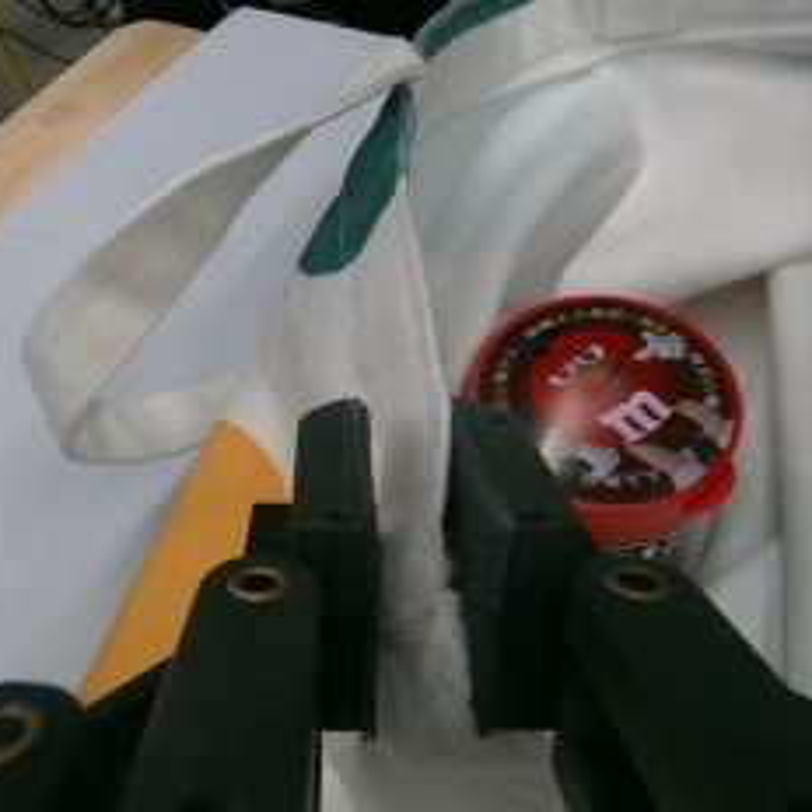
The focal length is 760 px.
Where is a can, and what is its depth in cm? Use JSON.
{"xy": [600, 369], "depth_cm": 18.5}
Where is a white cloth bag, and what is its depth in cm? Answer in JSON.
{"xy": [761, 166], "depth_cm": 24.5}
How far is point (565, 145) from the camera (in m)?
0.24
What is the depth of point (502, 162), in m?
0.23
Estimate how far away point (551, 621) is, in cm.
7.8
